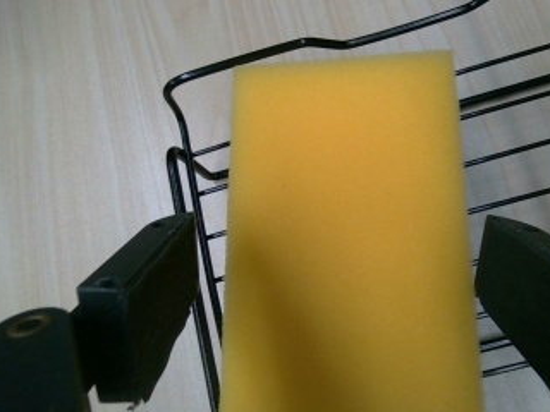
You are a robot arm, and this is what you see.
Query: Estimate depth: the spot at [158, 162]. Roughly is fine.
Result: Approximately 0.20 m.
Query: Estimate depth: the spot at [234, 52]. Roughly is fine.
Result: Approximately 0.20 m.
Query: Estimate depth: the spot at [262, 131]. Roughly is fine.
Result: Approximately 0.11 m.
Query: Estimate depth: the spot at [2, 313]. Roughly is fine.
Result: Approximately 0.20 m.
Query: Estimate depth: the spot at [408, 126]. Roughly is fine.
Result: Approximately 0.10 m.
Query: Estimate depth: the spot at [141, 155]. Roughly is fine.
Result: Approximately 0.20 m.
